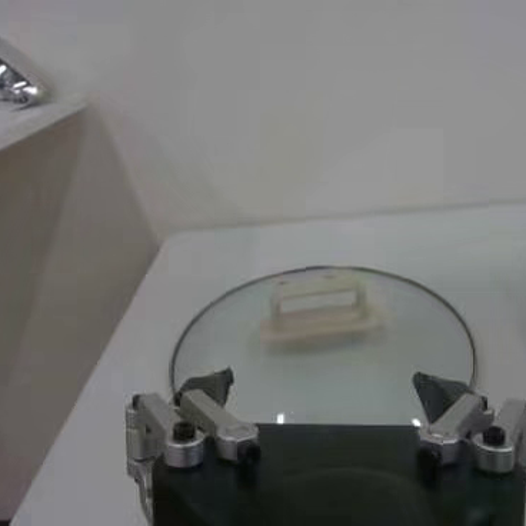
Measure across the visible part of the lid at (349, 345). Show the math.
Real size ≈ 28.3 cm
Endpoints: (179, 342), (474, 348)
Size in pixels = √((474 − 179)² + (348 − 342)²) = 295 px
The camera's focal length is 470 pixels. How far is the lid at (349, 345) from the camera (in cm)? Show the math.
Depth = focal length × real size / size in pixels = 470 × 28.3 / 295 = 45.1 cm
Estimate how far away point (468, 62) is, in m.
0.603
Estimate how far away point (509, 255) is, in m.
0.571
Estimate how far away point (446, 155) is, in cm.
66.3
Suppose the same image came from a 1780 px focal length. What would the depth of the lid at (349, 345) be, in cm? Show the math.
Depth = focal length × real size / size in pixels = 1780 × 28.3 / 295 = 170.8 cm
